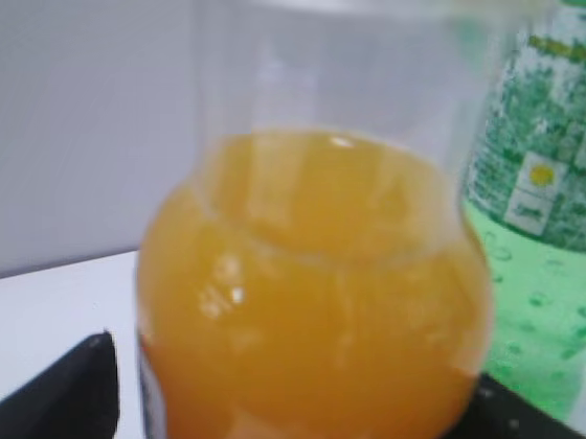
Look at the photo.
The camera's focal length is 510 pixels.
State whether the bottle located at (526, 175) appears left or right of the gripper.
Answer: right
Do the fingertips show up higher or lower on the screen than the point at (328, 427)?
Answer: higher
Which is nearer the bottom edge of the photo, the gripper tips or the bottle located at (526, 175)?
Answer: the gripper tips
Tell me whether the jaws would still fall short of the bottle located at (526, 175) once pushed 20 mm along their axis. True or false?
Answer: true
